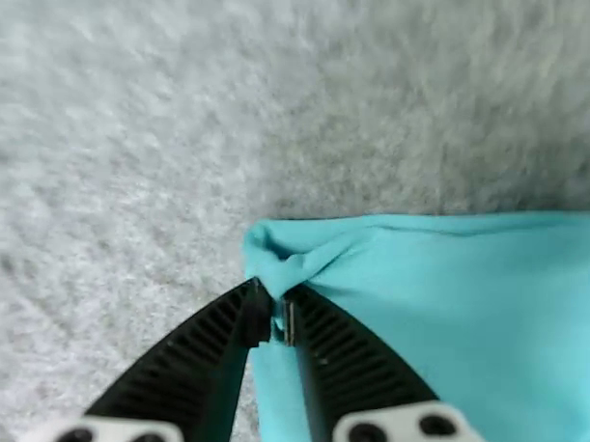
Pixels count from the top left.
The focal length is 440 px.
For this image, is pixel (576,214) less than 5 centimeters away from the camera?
No
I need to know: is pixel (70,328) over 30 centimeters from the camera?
No
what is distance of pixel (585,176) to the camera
Roughly 13 centimeters
